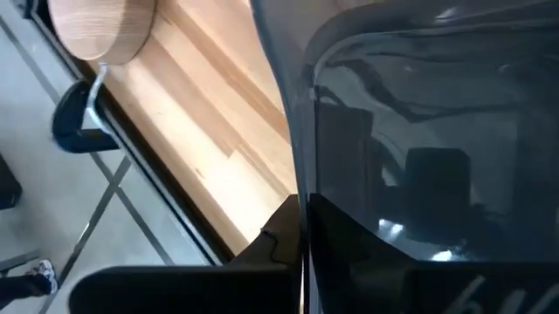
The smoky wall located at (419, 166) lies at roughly 188mm from the camera.
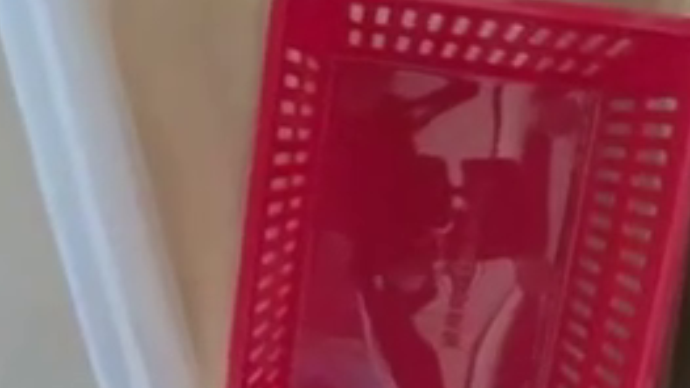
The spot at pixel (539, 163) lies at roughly 278mm from the camera.
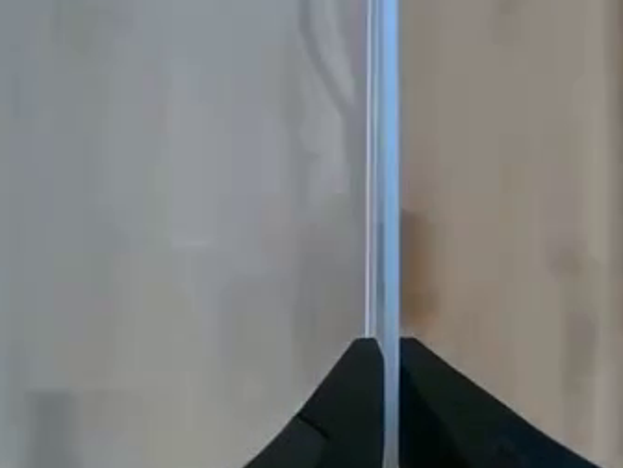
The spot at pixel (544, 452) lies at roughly 64mm from the camera.
